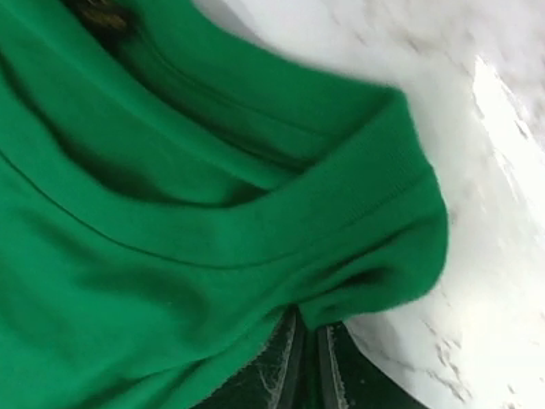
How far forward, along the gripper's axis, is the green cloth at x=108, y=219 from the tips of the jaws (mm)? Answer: 29
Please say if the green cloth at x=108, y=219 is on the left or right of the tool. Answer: left
